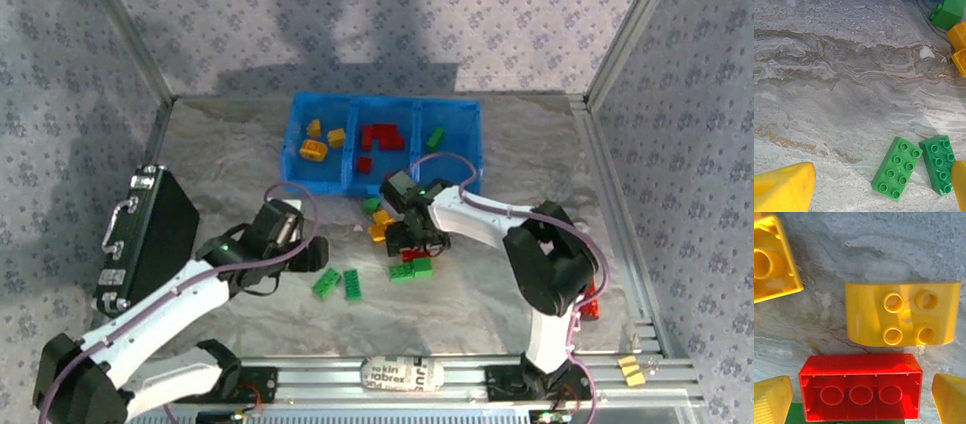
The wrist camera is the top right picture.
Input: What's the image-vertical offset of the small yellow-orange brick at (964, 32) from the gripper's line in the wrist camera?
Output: up by 0.062 meters
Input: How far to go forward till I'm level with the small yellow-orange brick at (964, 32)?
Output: approx. 0.179 meters
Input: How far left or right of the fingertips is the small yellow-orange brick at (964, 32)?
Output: right by 0.108 meters
